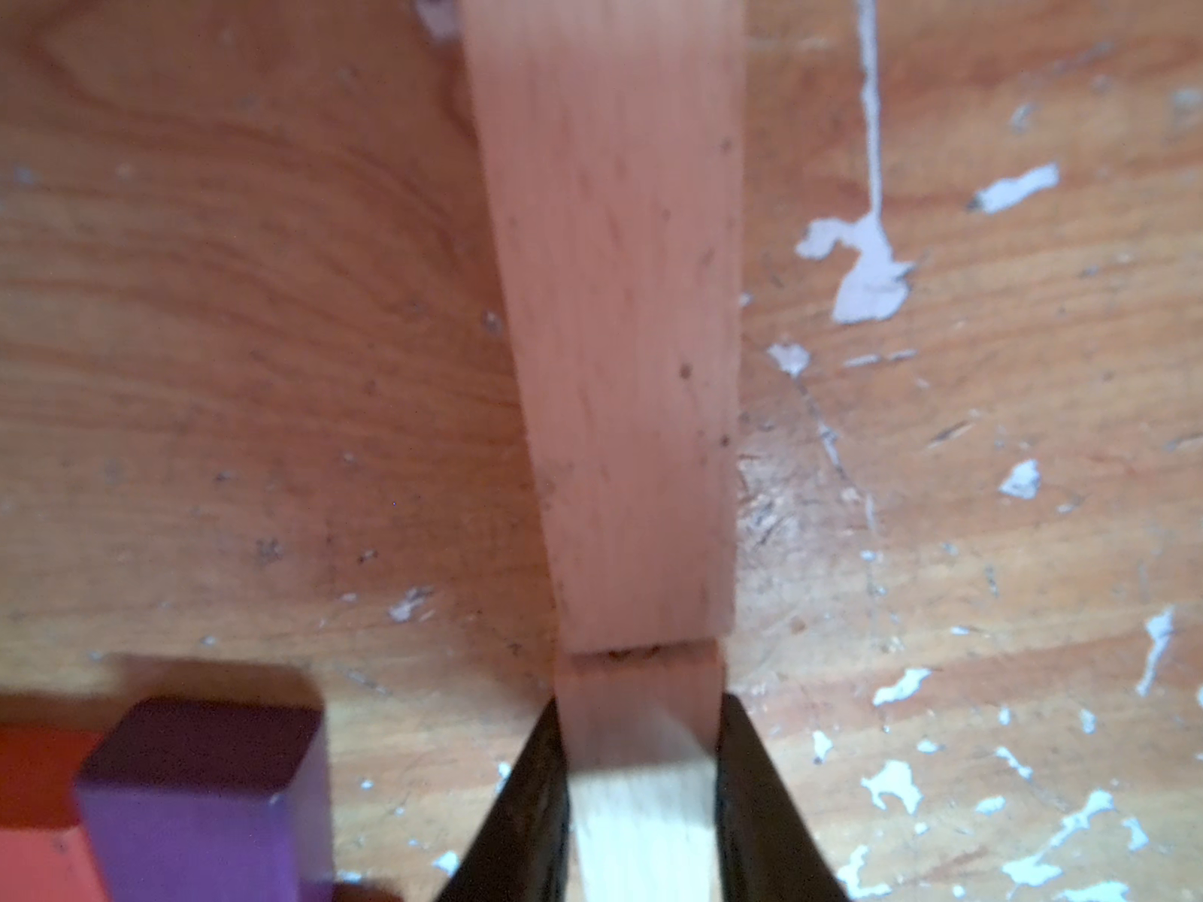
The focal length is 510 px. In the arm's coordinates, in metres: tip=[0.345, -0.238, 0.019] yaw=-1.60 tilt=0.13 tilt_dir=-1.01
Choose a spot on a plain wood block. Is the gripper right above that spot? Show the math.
Plain wood block: at (641, 812)
Spot straight below the gripper: (642, 721)
Error right in the image ≈ -0.002 m
Error up in the image ≈ 0.000 m
Image right, in the arm's axes = (cos(yaw), sin(yaw)) = (cos(-1.60), sin(-1.60)) = (-0.029, -1.000)
Image up, in the arm's axes = (-sin(yaw), cos(yaw)) = (1.000, -0.029)
Move = error right × image right + error up × image up = -0.002 × (-0.029, -1.000) + 0.000 × (1.000, -0.029) = (0.000, 0.002) m
New position = tip + move = (0.345, -0.238) + (0.000, 0.002) = (0.345, -0.236) m
Distance to move = √(0.000² + 0.002²) = 0.002 m
Lined up (within 0.02 m)? 0.002 < 0.02, so yes
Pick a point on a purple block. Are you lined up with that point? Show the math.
Purple block: at (201, 788)
Spot straight below the gripper: (642, 721)
Error right in the image ≈ -0.069 m
Error up in the image ≈ 0.007 m (measured parallel to the ground, though from here the point appears below the landing spot)
Image right, in the arm's axes = (cos(yaw), sin(yaw)) = (cos(-1.60), sin(-1.60)) = (-0.029, -1.000)
Image up, in the arm's axes = (-sin(yaw), cos(yaw)) = (1.000, -0.029)
Move = error right × image right + error up × image up = -0.069 × (-0.029, -1.000) + 0.007 × (1.000, -0.029) = (0.009, 0.069) m
New position = tip + move = (0.345, -0.238) + (0.009, 0.069) = (0.354, -0.169) m
Distance to move = √(0.009² + 0.069²) = 0.070 m
Lined up (within 0.02 m)? 0.070 ≥ 0.02, so no
